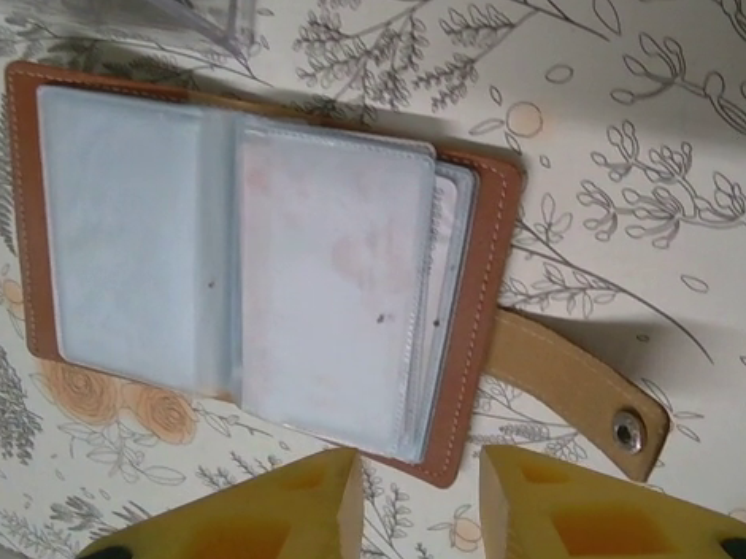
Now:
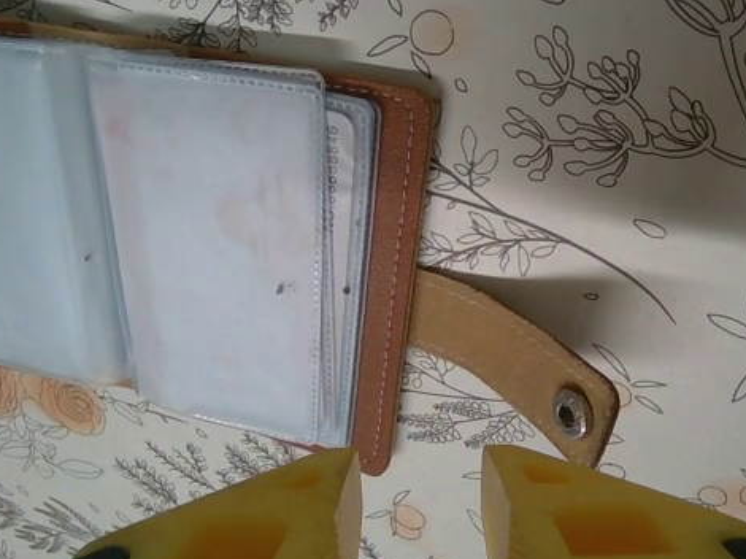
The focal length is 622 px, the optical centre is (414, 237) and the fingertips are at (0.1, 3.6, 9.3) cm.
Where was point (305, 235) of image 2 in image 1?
[407, 275]
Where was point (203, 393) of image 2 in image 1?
[300, 407]
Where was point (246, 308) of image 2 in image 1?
[348, 334]
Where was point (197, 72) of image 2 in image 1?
[332, 139]
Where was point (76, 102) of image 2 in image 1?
[222, 157]
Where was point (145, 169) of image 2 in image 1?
[276, 214]
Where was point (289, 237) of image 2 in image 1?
[393, 276]
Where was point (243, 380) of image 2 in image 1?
[337, 397]
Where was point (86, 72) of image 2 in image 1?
[236, 134]
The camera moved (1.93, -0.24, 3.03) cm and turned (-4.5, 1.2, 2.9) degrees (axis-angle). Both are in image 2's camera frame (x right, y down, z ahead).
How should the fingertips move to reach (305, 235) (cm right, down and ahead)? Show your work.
Same point in image 1: (407, 275)
Lens distortion: small
Without the rotation = (407, 275) rotated by (4.5, -1.2, -2.9) degrees = (395, 227)
Shift in x = 395 - 305 = 90 px
Pixels from centre = 395 - 414 = -19 px
Depth = (focal length * move right - pixels from centre * move ahead) / shift = (622 * 1.93 - (-19) * 3.03) / 90 = (1200.46 - (-57.57)) / 90 = 1258.03 / 90 = 14.0 cm
Right of the camera = (x - centre x) * depth / focal length = (305 - 414) * 14.0 / 622 = -2.5 cm
Down from the camera = (y - centre y) * depth / focal length = (235 - 237) * 14.0 / 622 = 0.0 cm
From the fingertips = (right, down, depth) - fingertips = (-2.5, 0.0, 14.0) - (0.1, 3.6, 9.3) = (-2.6, -3.6, 4.7) cm
Between the fingers? no
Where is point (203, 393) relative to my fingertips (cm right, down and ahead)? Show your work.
Same point in image 1: (300, 407)
Lens distortion: small
Without the rotation = (300, 407) rotated by (4.5, -1.2, -2.9) degrees = (296, 362)
Shift in x = 296 - 203 = 93 px
Pixels from centre = 296 - 414 = -118 px
Depth = (focal length * move right - pixels from centre * move ahead) / shift = (622 * 1.93 - (-118) * 3.03) / 93 = (1200.46 - (-357.54)) / 93 = 1558 / 93 = 16.8 cm
Right of the camera = (x - centre x) * depth / focal length = (203 - 414) * 16.8 / 622 = -5.7 cm
Down from the camera = (y - centre y) * depth / focal length = (393 - 237) * 16.8 / 622 = 4.2 cm
From the fingertips = (right, down, depth) - fingertips = (-5.7, 4.2, 16.8) - (0.1, 3.6, 9.3) = (-5.8, 0.6, 7.5) cm
Between the fingers? no
